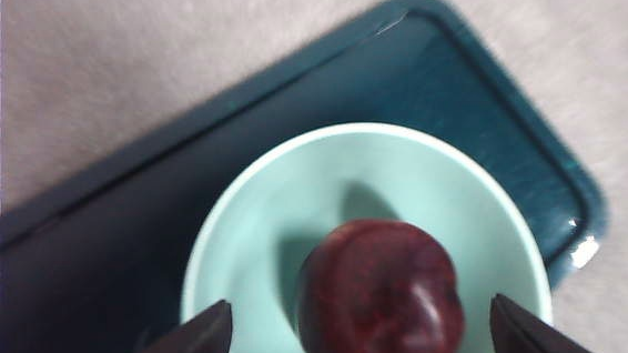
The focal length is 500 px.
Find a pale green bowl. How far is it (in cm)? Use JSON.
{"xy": [279, 202], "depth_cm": 20.2}
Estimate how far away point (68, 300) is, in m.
0.19
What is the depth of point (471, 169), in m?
0.20
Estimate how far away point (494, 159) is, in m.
0.26
